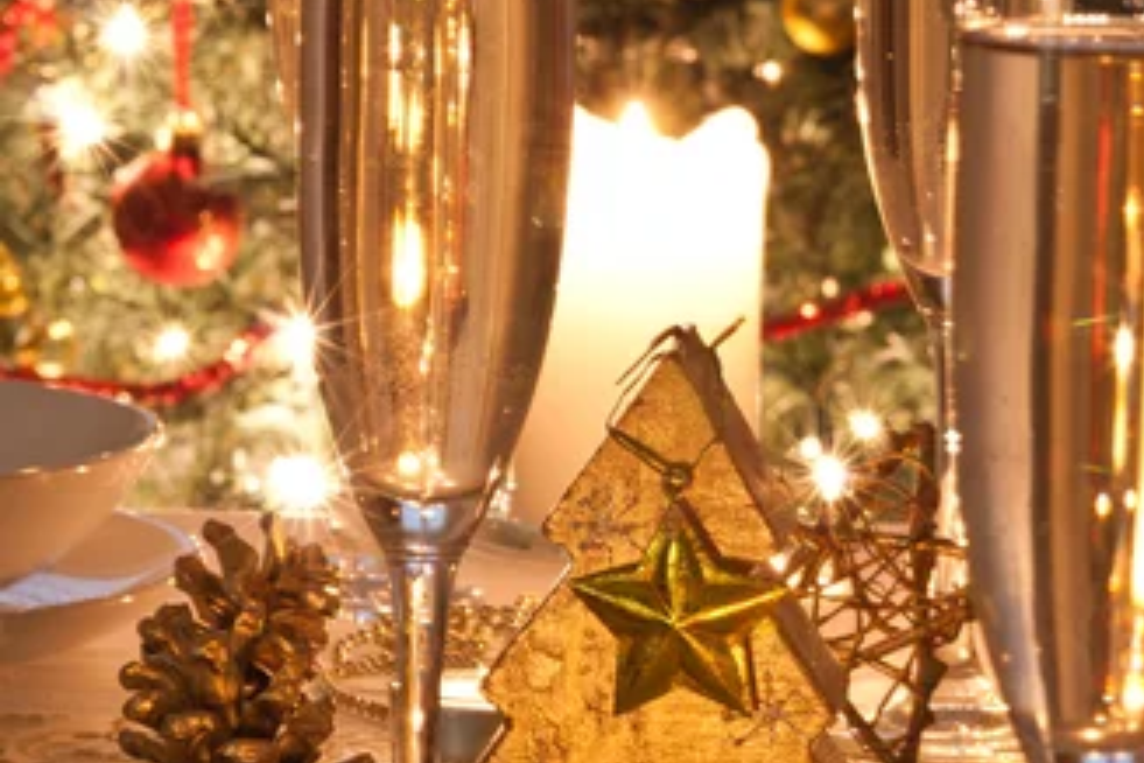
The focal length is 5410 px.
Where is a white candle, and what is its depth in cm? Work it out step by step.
Position in the image: (645, 278)
Endpoints: (533, 519), (722, 113)
Size in the image = sqrt((722 - 533)^2 + (519 - 113)^2) = 448 px
True size: about 9.9 cm
Distance = focal length * true size / size in the image = 5410 * 9.9 / 448 = 119.6 cm
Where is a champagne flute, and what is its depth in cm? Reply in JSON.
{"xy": [1103, 453], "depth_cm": 77.4}
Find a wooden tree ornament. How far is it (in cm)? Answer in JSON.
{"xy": [666, 680], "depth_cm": 98.5}
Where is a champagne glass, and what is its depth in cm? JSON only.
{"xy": [428, 211], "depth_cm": 92.1}
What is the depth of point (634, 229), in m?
1.195
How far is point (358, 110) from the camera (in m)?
0.918
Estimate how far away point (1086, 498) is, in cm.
77.4
